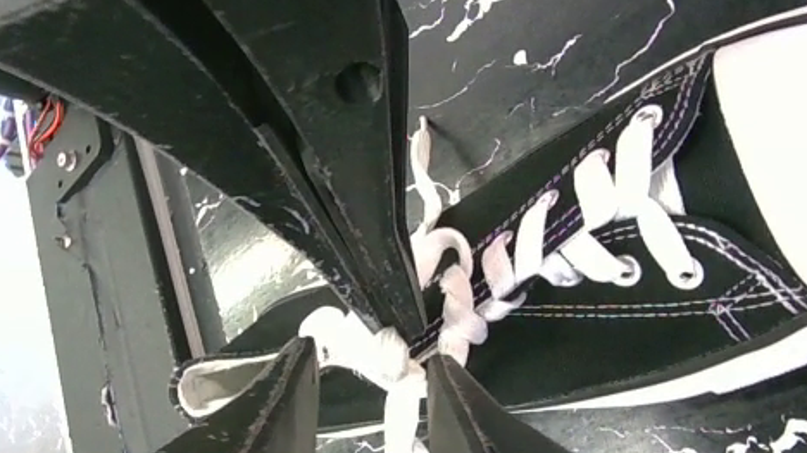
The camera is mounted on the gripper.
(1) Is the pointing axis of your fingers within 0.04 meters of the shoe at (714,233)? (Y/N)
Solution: N.
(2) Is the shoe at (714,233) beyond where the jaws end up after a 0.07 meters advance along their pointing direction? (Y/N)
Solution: N.
